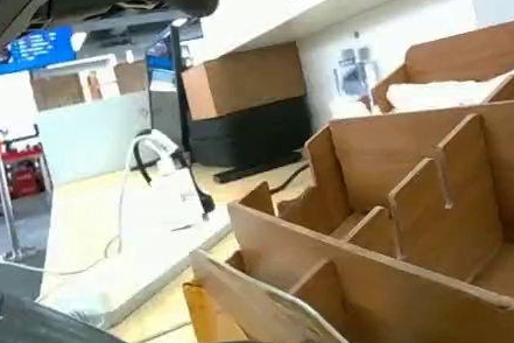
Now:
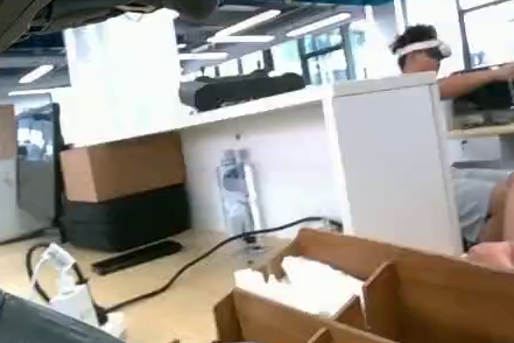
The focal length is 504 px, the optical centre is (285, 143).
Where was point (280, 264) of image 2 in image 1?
[385, 94]
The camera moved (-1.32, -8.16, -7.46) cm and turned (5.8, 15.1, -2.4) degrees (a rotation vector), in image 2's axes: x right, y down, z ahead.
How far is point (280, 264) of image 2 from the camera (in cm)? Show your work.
Same point in image 1: (385, 94)
Lens distortion: small
With the camera's turn undone = (385, 94) rotated by (-5.8, -15.1, 2.4) degrees = (251, 147)
Shift in y = 147 − 264 = -117 px
Pixels from centre = 147 − 143 = 4 px
Depth = (focal length × move down − pixels from centre × move ahead) / shift = (504 × (-8.16) − 4 × (-7.46)) / (-117) = (-4112.64 − (-29.84)) / (-117) = -4082.8 / (-117) = 34.9 cm
